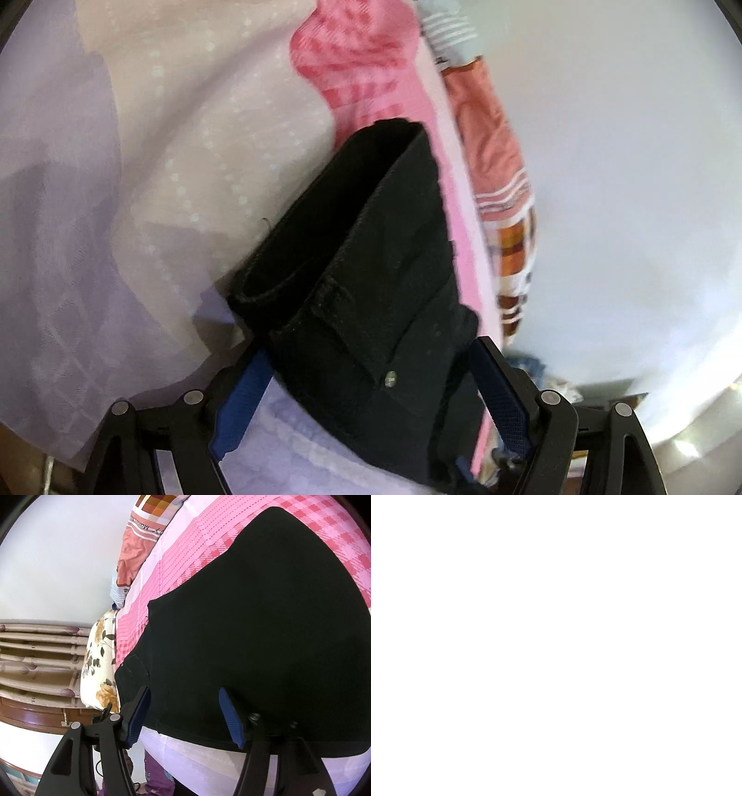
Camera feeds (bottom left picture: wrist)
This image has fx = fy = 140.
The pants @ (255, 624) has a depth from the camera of 10 cm.
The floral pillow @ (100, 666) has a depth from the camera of 67 cm.
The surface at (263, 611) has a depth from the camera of 9 cm.
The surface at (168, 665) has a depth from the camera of 20 cm.
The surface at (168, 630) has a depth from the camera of 20 cm.
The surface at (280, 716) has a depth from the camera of 7 cm.
